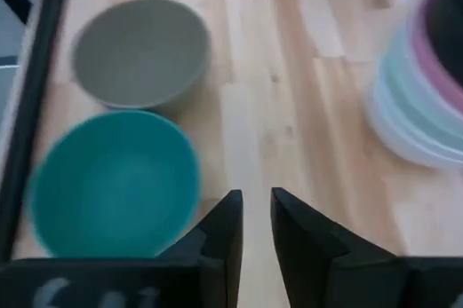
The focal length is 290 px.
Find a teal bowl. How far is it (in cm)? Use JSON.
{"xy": [114, 192], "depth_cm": 30.6}
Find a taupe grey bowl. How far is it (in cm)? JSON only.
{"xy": [141, 53], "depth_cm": 35.7}
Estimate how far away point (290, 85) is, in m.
0.37
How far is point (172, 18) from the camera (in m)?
0.34
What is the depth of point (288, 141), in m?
0.34
